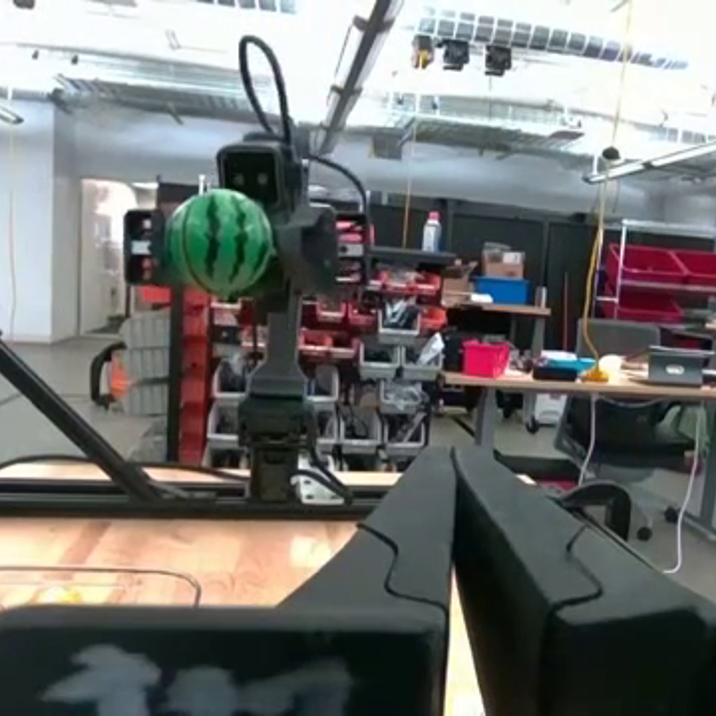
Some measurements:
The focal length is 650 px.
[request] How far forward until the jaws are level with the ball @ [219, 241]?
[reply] 27.3 cm.
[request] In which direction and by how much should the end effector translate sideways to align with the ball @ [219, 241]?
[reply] 10.6 cm to the left.
